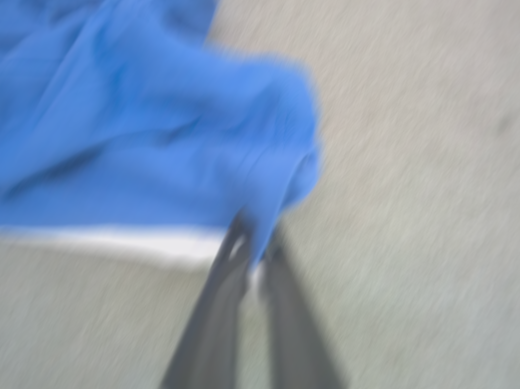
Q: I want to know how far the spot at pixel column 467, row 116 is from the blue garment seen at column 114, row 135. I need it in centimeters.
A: 19.6 centimetres.
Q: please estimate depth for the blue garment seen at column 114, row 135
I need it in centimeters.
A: 11.8 centimetres.
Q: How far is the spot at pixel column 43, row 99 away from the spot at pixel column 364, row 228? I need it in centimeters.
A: 17.0 centimetres.
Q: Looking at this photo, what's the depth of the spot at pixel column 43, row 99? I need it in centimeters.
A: 11.5 centimetres.
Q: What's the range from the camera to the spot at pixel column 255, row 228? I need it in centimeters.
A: 9.2 centimetres.
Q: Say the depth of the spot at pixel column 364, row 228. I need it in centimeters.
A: 14.6 centimetres.
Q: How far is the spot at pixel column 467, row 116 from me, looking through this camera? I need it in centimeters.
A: 16.2 centimetres.
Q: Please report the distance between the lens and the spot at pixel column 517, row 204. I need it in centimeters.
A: 15.0 centimetres.
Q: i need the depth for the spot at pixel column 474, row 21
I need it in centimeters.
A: 18.5 centimetres.
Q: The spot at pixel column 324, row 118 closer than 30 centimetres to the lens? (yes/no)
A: Yes.
